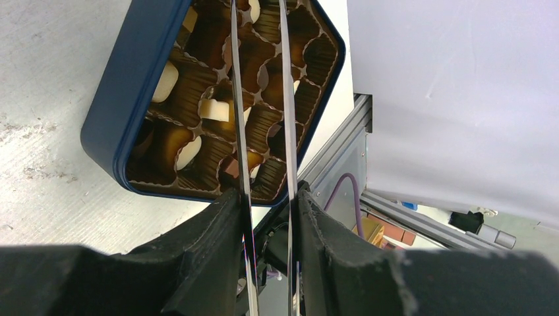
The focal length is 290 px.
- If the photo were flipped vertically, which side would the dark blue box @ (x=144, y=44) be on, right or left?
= left
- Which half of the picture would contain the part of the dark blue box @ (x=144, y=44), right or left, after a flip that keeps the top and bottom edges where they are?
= right
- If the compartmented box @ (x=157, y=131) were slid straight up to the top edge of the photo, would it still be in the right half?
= no
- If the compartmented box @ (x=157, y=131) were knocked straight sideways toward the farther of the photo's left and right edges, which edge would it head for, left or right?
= right
